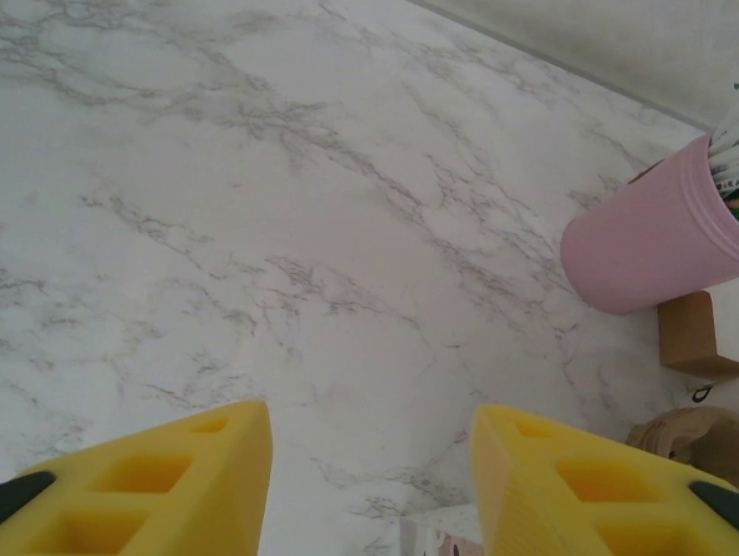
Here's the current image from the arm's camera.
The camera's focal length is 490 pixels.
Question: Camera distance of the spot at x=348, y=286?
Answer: 0.391 m

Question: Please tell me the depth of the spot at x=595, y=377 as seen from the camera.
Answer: 0.433 m

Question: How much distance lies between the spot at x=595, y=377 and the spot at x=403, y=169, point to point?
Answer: 0.254 m

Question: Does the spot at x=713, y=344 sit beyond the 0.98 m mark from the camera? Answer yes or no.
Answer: No

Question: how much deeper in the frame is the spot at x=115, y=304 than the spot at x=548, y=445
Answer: 0.261 m

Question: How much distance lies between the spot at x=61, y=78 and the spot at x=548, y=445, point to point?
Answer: 0.444 m

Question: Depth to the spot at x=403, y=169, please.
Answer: 0.445 m

